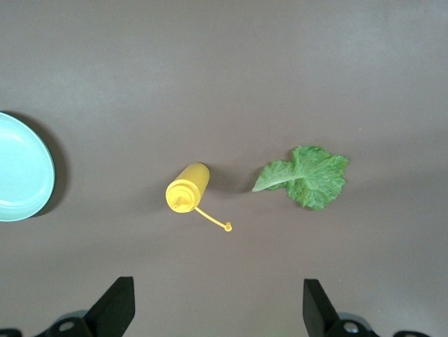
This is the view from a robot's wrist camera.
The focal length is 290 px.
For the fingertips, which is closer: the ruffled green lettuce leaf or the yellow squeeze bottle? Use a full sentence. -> Of the yellow squeeze bottle and the ruffled green lettuce leaf, the fingertips are closer to the yellow squeeze bottle.
